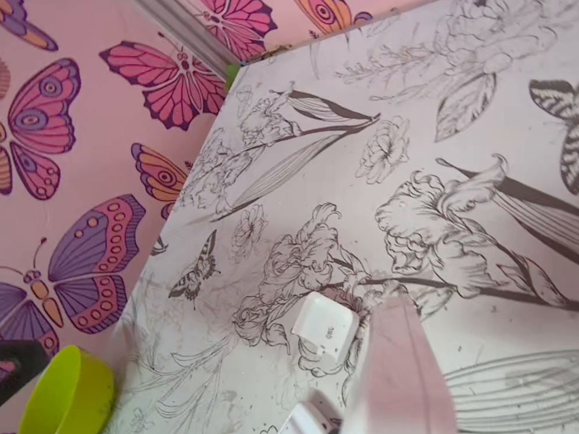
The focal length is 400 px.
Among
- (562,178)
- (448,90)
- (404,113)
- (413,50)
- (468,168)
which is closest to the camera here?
(562,178)

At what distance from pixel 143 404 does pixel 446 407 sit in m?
0.455

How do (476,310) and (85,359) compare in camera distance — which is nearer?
(476,310)

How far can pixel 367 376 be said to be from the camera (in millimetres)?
65

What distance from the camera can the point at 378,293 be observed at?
287mm

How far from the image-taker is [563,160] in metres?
0.220

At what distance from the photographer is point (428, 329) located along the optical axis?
244 millimetres

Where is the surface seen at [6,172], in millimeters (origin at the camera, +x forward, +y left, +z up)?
(572, 327, 50)

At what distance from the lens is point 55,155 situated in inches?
23.61

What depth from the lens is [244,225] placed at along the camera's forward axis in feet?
1.508

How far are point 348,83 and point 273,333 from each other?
25.6 cm

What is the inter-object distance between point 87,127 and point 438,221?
0.520 metres

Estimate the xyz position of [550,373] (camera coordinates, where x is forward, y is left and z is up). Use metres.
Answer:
(0.181, -0.136, -0.077)

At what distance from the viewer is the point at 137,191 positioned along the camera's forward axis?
2.163ft

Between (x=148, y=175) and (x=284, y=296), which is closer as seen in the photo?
(x=284, y=296)

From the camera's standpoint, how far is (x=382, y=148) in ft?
1.146

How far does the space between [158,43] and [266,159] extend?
30.8cm

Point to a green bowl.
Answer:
[66, 406]
